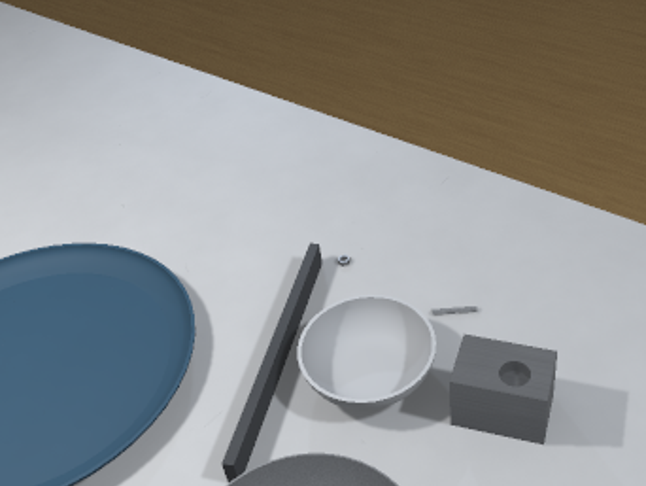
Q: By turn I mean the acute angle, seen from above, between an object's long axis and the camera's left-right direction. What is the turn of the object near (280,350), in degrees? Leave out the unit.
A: 75
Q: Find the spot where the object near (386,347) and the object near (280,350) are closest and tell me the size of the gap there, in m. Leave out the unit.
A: 0.018
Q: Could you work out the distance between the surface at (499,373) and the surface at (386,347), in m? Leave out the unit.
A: 0.113
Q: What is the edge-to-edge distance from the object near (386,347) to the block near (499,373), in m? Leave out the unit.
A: 0.020
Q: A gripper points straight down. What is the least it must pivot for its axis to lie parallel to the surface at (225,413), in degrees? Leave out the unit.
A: 90
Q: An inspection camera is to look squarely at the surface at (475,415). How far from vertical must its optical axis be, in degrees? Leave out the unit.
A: 90
